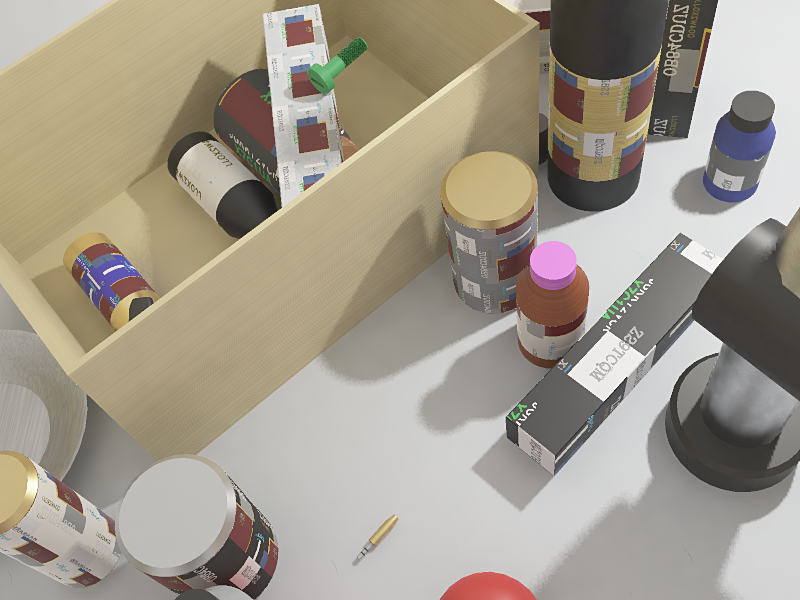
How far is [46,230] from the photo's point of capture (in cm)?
76.6

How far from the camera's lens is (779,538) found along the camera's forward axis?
576 millimetres

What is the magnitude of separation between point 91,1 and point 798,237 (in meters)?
0.78

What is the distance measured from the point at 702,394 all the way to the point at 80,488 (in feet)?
1.48

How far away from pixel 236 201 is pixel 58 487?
26.6cm

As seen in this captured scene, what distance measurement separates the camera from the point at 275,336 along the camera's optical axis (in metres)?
0.63

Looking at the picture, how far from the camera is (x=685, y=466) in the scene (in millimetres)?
602

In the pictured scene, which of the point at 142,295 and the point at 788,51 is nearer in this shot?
the point at 142,295

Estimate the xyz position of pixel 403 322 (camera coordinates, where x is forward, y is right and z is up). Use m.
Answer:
(0.694, 0.003, -0.018)

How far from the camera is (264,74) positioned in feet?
2.46

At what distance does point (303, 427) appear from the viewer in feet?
2.17

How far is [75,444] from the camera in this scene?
0.65 meters

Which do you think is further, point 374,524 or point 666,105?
point 666,105

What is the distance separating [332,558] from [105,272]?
28.8 cm

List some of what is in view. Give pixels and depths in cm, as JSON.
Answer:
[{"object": "box", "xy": [300, 100], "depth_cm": 66.8}, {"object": "can", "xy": [53, 525], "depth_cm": 54.0}]

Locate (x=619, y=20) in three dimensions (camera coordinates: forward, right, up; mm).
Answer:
(557, 138, 176)

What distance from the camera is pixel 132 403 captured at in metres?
0.57

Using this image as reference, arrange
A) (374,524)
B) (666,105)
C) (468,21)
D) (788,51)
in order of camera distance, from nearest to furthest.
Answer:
(374,524)
(468,21)
(666,105)
(788,51)
